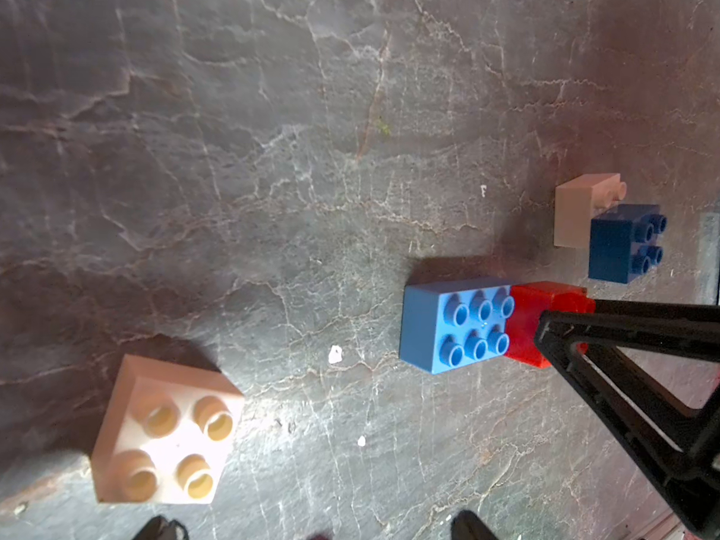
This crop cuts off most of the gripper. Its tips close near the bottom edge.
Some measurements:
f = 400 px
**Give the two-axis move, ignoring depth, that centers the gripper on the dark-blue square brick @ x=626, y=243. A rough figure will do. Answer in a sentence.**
For the TCP to aim directly at the dark-blue square brick @ x=626, y=243, the required in-plane correction is 16cm to the right and 2cm up.

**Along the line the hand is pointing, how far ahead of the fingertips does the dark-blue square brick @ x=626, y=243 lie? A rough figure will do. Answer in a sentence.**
Projected onto the approach axis, the distance from the fingertips to the dark-blue square brick @ x=626, y=243 comes to 13cm.

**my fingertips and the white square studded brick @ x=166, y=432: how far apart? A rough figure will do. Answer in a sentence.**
The straight-line distance between the gripper tips and the white square studded brick @ x=166, y=432 is 4cm.

